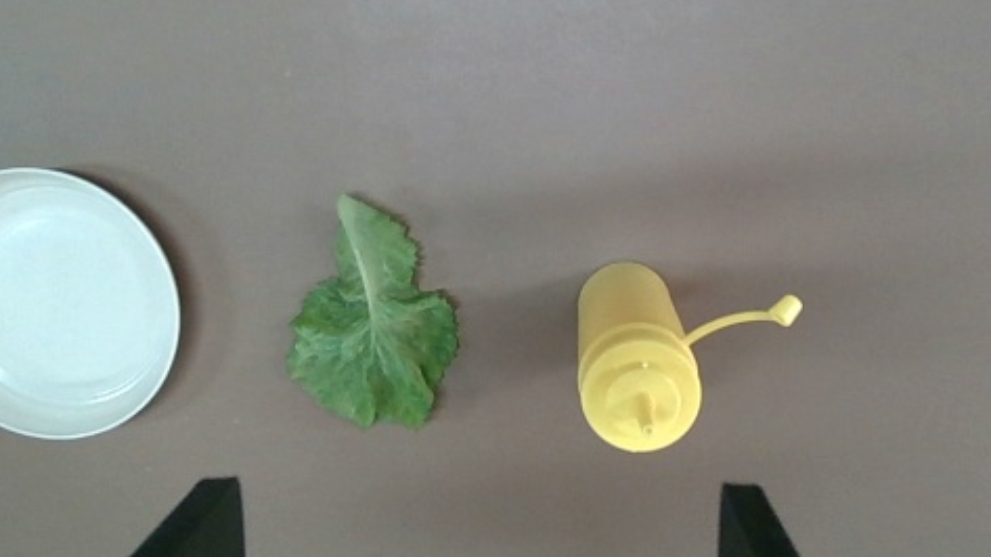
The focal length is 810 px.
Is the leaf more than 40 in from the gripper's fingertips in a straight line?
A: No B: Yes
-> A
Look at the leaf: is the yellow squeeze bottle to its left or its right in the photo?
A: left B: right
-> B
In the direction the gripper is pointing, would moving 4 in take the fingertips beyond the yellow squeeze bottle?
A: No B: Yes
-> A
